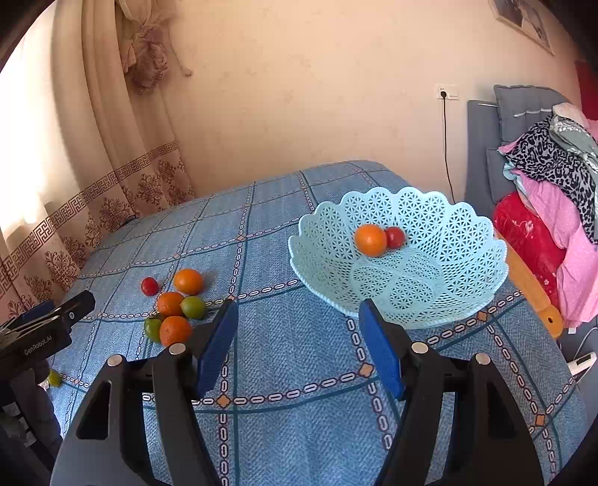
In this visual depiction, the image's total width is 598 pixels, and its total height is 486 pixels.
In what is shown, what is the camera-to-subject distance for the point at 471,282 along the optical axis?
171 mm

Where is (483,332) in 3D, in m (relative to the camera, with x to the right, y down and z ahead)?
(0.170, 0.079, 0.145)

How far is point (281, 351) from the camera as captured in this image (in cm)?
19.7

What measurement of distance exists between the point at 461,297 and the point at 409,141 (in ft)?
3.957

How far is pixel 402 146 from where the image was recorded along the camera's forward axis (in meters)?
1.095

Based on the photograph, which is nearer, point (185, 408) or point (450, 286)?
point (185, 408)

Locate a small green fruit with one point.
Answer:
(54, 378)

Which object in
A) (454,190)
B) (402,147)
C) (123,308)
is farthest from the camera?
(454,190)

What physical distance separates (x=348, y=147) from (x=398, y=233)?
0.998m

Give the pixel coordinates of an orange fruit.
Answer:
(370, 240)

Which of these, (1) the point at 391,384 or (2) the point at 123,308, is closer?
(1) the point at 391,384

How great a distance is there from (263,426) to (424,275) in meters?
0.211

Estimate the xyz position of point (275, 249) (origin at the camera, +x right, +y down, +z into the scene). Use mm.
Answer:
(-29, 5, 323)

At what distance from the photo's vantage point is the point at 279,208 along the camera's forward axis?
1.382 feet

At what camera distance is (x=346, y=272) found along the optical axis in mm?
247

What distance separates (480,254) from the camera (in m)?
0.180

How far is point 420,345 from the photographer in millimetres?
72

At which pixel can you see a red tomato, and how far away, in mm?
(395, 237), 250 mm

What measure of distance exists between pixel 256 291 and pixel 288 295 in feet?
0.138

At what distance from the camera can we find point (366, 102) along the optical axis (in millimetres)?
968
